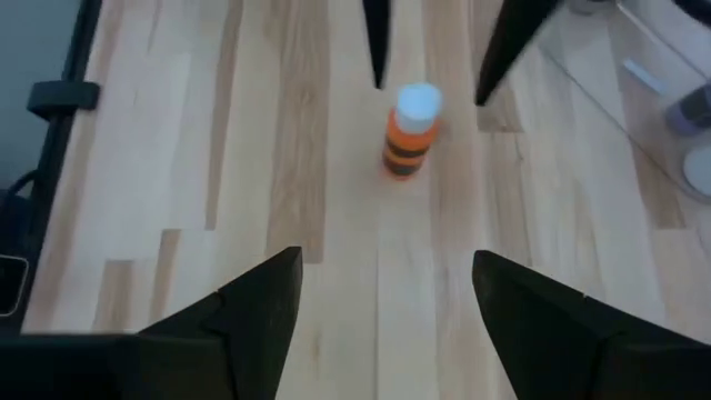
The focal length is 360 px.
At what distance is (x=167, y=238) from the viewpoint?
29.4 centimetres

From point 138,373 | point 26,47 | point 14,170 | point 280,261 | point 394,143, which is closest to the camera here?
point 138,373

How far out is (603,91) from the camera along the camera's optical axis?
1.059 ft

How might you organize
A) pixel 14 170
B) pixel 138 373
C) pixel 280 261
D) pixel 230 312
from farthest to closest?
pixel 14 170 → pixel 280 261 → pixel 230 312 → pixel 138 373

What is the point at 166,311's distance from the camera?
279 millimetres

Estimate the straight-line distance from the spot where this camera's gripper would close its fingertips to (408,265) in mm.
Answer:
182

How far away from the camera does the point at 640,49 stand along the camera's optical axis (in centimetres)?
33.3

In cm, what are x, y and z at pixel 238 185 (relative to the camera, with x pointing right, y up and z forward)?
(-10.0, 1.4, 30.6)

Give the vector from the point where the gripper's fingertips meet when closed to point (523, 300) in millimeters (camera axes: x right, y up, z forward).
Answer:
(26, -3, -30)

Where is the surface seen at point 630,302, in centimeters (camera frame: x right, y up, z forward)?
(21.1, -7.8, 27.4)

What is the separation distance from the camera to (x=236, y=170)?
309 millimetres

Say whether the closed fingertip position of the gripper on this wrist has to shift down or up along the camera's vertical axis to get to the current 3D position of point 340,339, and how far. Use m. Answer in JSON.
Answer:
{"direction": "down", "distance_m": 0.086}

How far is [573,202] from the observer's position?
0.971 ft

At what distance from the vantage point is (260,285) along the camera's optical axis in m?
0.078

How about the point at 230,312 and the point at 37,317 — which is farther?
the point at 37,317

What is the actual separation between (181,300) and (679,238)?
399mm

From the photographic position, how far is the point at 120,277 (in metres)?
0.287

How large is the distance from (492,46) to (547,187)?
182mm

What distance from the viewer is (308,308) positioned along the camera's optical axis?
10.95 inches

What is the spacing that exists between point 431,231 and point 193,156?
0.214 m

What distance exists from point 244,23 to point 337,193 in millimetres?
197

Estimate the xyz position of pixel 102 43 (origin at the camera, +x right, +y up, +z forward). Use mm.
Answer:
(-246, 153, 346)

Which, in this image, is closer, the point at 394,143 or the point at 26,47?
the point at 394,143

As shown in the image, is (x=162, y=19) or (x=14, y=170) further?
(x=162, y=19)

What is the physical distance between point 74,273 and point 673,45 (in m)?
0.563

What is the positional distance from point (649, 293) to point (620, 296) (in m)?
0.023

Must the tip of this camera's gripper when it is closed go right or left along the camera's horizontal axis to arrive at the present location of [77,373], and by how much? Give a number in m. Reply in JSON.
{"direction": "left", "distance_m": 0.039}
